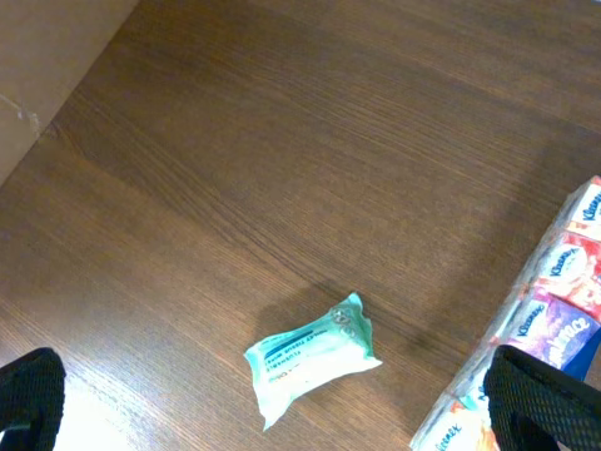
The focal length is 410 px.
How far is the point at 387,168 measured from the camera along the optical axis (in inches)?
16.69

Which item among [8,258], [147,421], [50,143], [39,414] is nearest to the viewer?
[39,414]

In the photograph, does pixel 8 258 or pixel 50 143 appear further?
pixel 50 143

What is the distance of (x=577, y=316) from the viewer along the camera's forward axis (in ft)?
0.98

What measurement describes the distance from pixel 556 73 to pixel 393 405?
0.37 m

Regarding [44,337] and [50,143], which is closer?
[44,337]

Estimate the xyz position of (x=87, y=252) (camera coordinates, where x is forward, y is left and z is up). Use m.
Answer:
(0.453, 0.242, -0.031)

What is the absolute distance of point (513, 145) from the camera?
1.342 feet

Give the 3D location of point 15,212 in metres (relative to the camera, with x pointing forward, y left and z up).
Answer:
(0.486, 0.349, 0.016)

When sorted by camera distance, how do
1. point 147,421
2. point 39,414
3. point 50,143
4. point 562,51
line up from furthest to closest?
1. point 50,143
2. point 562,51
3. point 147,421
4. point 39,414

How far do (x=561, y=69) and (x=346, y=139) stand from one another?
0.763 ft

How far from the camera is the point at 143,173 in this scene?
471mm

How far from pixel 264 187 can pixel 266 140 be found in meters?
0.06

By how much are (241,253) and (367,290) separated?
5.27 inches

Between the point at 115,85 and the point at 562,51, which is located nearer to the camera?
the point at 562,51

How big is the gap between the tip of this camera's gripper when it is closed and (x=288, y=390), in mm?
272

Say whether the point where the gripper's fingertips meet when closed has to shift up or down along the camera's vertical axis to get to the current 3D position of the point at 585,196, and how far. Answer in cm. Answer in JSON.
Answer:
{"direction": "up", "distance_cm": 5.8}

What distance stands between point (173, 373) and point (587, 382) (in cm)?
37.0

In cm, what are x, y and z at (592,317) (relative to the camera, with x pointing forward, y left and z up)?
(29.8, -21.3, -6.7)

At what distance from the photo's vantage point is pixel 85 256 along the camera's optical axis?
1.483 ft

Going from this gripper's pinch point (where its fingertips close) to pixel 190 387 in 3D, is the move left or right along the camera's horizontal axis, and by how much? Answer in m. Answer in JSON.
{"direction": "left", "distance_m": 0.104}

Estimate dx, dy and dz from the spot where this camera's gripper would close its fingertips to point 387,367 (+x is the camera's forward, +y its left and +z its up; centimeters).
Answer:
(27.4, -8.2, -9.5)

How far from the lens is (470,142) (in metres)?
0.42

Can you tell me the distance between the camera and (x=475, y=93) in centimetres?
43.2

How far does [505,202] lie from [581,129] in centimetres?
10.7

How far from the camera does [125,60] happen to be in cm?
52.6

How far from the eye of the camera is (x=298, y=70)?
477mm
